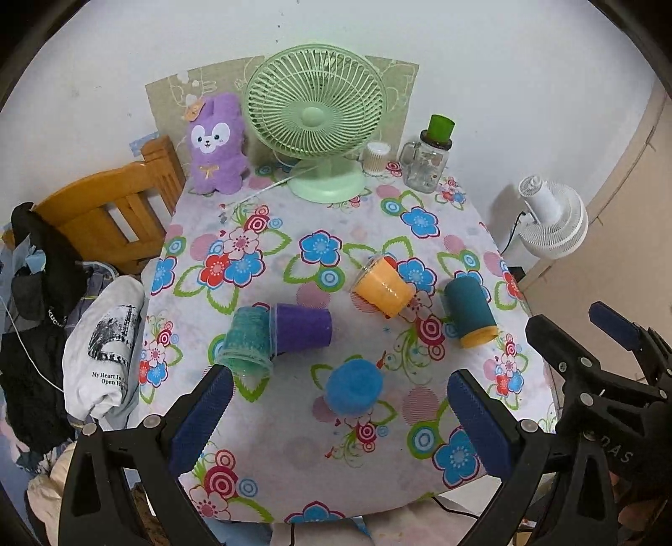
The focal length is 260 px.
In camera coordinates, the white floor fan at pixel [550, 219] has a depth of 58.7 centimeters.
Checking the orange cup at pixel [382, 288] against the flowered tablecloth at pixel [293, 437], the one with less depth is the flowered tablecloth.
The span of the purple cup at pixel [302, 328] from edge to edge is 7.8 centimeters.
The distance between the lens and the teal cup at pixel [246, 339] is 29.8 centimeters.
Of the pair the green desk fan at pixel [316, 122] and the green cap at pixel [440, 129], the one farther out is the green cap.
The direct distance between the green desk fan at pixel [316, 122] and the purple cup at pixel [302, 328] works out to 28.9 centimeters.
